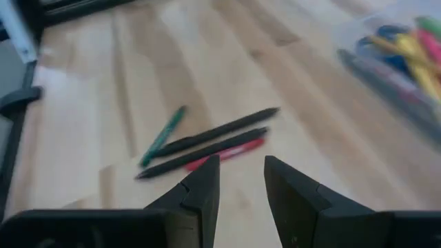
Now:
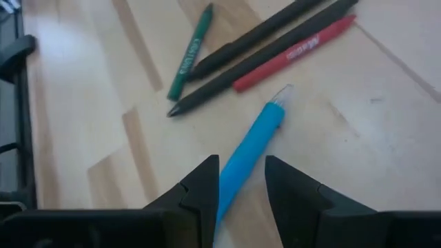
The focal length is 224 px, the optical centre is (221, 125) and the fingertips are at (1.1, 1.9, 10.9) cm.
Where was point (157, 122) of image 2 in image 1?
[126, 181]
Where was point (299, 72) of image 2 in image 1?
[227, 167]
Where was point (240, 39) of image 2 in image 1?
[197, 136]
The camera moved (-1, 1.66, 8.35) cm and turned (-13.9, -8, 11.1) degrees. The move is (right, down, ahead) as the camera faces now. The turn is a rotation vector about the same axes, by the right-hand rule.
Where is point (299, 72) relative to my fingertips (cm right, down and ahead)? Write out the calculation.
In image 1: (227, 167)
Lens distortion: small
Corrected for the turn = (227, 167) rotated by (13.9, 8, -11.1) degrees = (261, 108)
Disparity in x = 261 - 299 = -38 px
Pixels from centre = 261 - 221 = 40 px
Depth = (focal length * move right - pixels from centre * move ahead) / disparity = (224 * (-1) - 40 * 8.35) / (-38) = (-224 - 334) / (-38) = -558 / (-38) = 14.7 cm
Right of the camera = (x - centre x) * depth / focal length = (299 - 221) * 14.7 / 224 = 5.1 cm
Down from the camera = (y - centre y) * depth / focal length = (72 - 125) * 14.7 / 224 = -3.5 cm
Offset = (right, down, depth) - fingertips = (5.1, -3.5, 14.7) - (1.1, 1.9, 10.9) = (4.0, -5.4, 3.8) cm
Between the fingers? no
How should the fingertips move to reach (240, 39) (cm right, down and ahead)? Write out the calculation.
In image 1: (197, 136)
Lens distortion: small
Corrected for the turn = (197, 136) rotated by (13.9, 8, -11.1) degrees = (225, 83)
Disparity in y = 83 - 39 = 44 px
Pixels from centre = 83 - 125 = -42 px
Depth = (focal length * move down - pixels from centre * move ahead) / disparity = (224 * 1.66 - (-42) * 8.35) / 44 = (371.84 - (-350.7)) / 44 = 722.54 / 44 = 16.4 cm
Right of the camera = (x - centre x) * depth / focal length = (240 - 221) * 16.4 / 224 = 1.4 cm
Down from the camera = (y - centre y) * depth / focal length = (39 - 125) * 16.4 / 224 = -6.3 cm
Offset = (right, down, depth) - fingertips = (1.4, -6.3, 16.4) - (1.1, 1.9, 10.9) = (0.3, -8.2, 5.5) cm
Between the fingers? no
